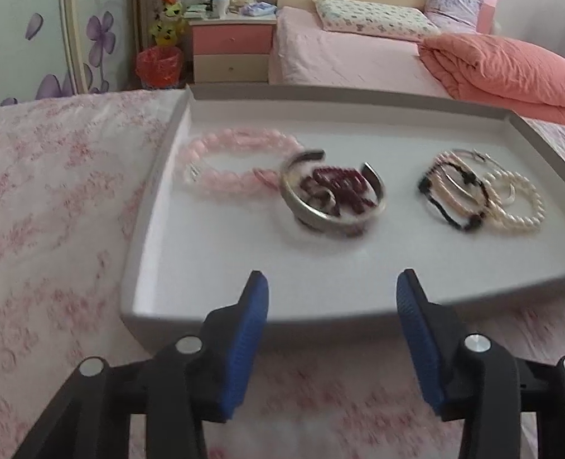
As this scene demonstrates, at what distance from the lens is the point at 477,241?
0.200 meters

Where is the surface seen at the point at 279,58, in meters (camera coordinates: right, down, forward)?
(-0.030, -0.737, 1.358)

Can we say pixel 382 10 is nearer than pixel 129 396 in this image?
No

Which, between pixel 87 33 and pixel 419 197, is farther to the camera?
pixel 87 33

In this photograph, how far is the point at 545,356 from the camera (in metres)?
0.142

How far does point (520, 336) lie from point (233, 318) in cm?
16.1

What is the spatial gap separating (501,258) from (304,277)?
0.425 ft

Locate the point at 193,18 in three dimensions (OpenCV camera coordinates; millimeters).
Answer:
(-511, -1082, 1513)

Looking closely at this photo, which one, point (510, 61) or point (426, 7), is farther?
point (426, 7)

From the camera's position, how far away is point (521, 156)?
27.2 centimetres

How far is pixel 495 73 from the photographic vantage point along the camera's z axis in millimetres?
888

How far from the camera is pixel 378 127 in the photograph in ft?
0.935

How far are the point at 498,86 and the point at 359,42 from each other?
711mm

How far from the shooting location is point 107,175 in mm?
228

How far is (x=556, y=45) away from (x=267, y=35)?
96.53 inches

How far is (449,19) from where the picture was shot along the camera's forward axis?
160.9 cm

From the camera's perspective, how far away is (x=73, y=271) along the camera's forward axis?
17.1 centimetres

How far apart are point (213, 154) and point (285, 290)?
12.0 cm

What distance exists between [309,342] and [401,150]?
0.614 ft

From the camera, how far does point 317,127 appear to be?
27.6cm

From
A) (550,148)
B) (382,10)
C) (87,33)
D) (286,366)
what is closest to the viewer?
(286,366)

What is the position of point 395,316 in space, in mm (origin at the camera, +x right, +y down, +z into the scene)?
(46, 37, 133)

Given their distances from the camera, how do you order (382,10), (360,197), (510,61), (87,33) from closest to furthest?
1. (360,197)
2. (510,61)
3. (87,33)
4. (382,10)
